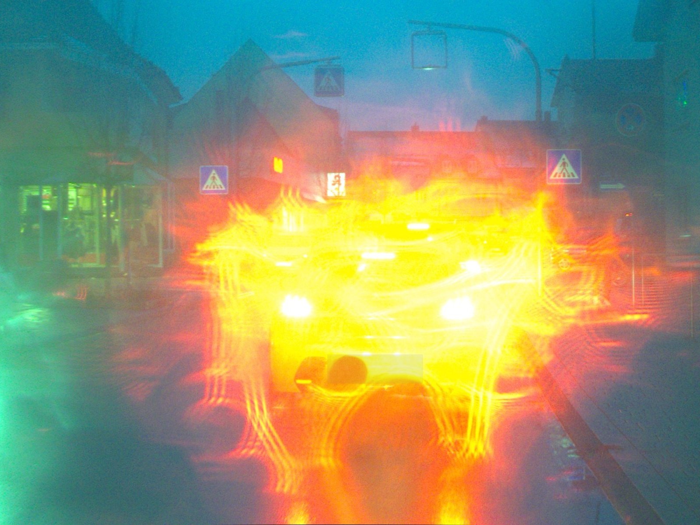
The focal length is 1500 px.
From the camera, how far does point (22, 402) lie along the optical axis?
19.7 meters

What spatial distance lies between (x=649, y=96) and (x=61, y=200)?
77.3 ft

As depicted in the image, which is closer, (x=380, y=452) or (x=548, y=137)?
(x=380, y=452)

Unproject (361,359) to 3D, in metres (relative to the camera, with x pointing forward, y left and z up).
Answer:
(11.12, -0.09, -0.71)

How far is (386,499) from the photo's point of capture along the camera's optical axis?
11.0m

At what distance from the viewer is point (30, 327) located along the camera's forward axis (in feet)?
64.6

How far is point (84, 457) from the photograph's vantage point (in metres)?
9.93

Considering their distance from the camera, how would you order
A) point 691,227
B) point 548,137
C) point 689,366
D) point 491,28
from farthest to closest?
point 691,227 > point 491,28 > point 548,137 > point 689,366

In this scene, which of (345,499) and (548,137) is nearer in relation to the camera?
(345,499)

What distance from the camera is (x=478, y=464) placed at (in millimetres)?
11117

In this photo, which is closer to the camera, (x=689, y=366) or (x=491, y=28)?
(x=689, y=366)

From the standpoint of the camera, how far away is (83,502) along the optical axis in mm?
8332

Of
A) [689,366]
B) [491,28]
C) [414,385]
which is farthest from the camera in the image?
[491,28]

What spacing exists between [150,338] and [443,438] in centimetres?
2897

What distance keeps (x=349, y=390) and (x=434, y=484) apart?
0.95m

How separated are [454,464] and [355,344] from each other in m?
1.15

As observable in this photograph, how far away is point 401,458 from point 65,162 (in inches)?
1426

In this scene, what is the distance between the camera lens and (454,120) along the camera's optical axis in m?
32.6

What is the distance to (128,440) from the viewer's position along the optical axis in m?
10.6

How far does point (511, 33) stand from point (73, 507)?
2545 centimetres

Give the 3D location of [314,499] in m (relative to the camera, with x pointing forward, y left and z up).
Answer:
(11.11, 0.26, -1.75)

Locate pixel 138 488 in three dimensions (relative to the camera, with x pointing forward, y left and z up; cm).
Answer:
(879, 124, -132)

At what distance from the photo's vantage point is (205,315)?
39677mm
